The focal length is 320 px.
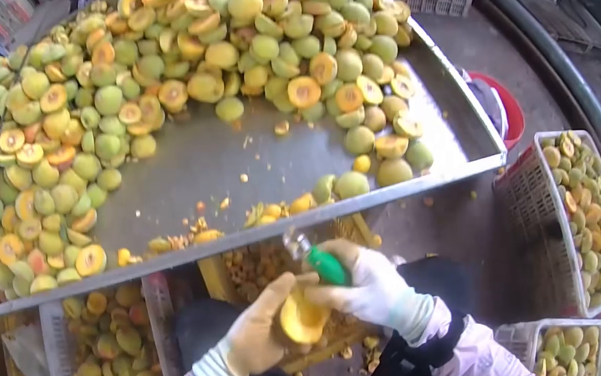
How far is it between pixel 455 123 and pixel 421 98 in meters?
0.09

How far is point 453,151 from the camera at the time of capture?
0.59 metres

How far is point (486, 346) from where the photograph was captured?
277 mm

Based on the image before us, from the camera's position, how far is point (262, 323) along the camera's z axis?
32.2 centimetres

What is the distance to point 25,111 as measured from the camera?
0.45 m

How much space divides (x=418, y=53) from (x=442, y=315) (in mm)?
607

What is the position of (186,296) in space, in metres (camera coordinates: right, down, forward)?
(-0.312, 0.297, 0.810)

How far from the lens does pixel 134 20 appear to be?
0.55m

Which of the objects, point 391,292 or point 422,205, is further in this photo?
point 422,205

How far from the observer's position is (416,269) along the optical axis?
935 mm

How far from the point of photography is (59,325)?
625 millimetres

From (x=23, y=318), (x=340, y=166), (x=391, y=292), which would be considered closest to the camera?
(x=391, y=292)

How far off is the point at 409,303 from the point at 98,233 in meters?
0.59

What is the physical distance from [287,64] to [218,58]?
13.4 cm

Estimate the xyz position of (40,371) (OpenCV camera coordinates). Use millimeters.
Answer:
(-758, 530, 602)

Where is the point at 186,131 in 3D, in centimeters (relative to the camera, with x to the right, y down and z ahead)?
(-23.6, -12.4, 64.9)

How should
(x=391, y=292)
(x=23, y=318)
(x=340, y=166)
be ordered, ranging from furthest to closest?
(x=23, y=318) > (x=340, y=166) > (x=391, y=292)

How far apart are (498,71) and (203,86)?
1.41 meters

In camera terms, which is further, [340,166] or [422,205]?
[422,205]

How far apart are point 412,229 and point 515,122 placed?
48.1cm

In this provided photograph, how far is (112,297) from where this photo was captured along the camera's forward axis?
2.282 feet

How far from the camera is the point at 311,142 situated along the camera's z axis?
0.61 m
